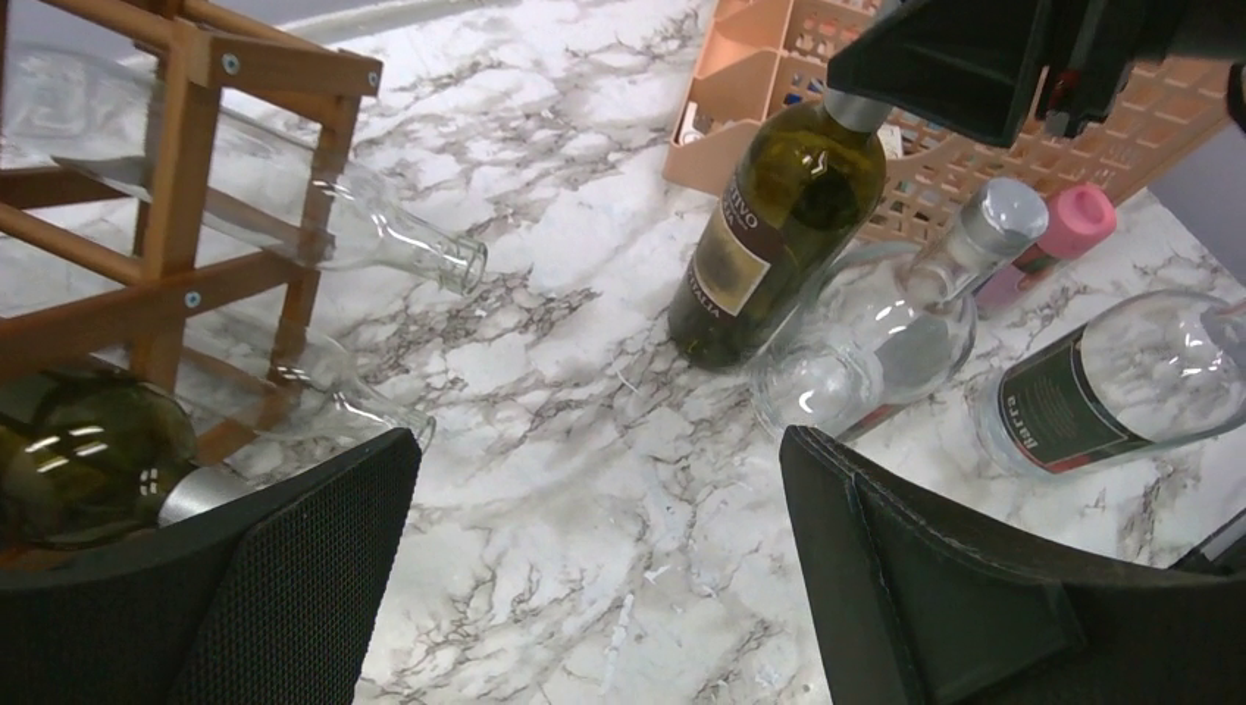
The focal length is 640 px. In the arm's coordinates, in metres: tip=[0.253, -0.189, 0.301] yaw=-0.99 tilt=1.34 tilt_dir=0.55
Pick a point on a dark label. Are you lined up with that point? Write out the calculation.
Dark label: at (1061, 426)
Spot straight below the gripper: (555, 591)
Error right in the picture ~ 0.320 m
Error up in the picture ~ 0.092 m
Picture right, in the arm's axes = (cos(yaw), sin(yaw)) = (cos(-0.99), sin(-0.99)) = (0.549, -0.836)
Picture up, in the arm's axes = (-sin(yaw), cos(yaw)) = (0.836, 0.549)
Move = error right * picture right + error up * picture up = 0.320 * (0.549, -0.836) + 0.092 * (0.836, 0.549) = (0.253, -0.217) m
New position = tip + move = (0.253, -0.189) + (0.253, -0.217) = (0.506, -0.406) m
Length of the move = sqrt(0.253**2 + (-0.217)**2) = 0.333 m
Lined up (within 0.02 m)? 0.333 >= 0.02, so no
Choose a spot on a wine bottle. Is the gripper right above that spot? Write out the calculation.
Wine bottle: at (802, 194)
Spot straight below the gripper: (555, 591)
Error right in the picture ~ 0.107 m
Error up in the picture ~ 0.161 m
Picture right, in the arm's axes = (cos(yaw), sin(yaw)) = (cos(-0.99), sin(-0.99)) = (0.549, -0.836)
Picture up, in the arm's axes = (-sin(yaw), cos(yaw)) = (0.836, 0.549)
Move = error right * picture right + error up * picture up = 0.107 * (0.549, -0.836) + 0.161 * (0.836, 0.549) = (0.193, -0.001) m
New position = tip + move = (0.253, -0.189) + (0.193, -0.001) = (0.446, -0.190) m
Length of the move = sqrt(0.193**2 + (-0.001)**2) = 0.193 m
Lined up (within 0.02 m)? 0.193 >= 0.02, so no
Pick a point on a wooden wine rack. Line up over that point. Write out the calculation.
Wooden wine rack: at (218, 50)
Spot straight below the gripper: (555, 591)
Error right in the picture ~ -0.149 m
Error up in the picture ~ 0.173 m
Picture right, in the arm's axes = (cos(yaw), sin(yaw)) = (cos(-0.99), sin(-0.99)) = (0.549, -0.836)
Picture up, in the arm's axes = (-sin(yaw), cos(yaw)) = (0.836, 0.549)
Move = error right * picture right + error up * picture up = -0.149 * (0.549, -0.836) + 0.173 * (0.836, 0.549) = (0.063, 0.220) m
New position = tip + move = (0.253, -0.189) + (0.063, 0.220) = (0.316, 0.031) m
Length of the move = sqrt(0.063**2 + 0.220**2) = 0.229 m
Lined up before moving (within 0.02 m)? 0.229 >= 0.02, so no
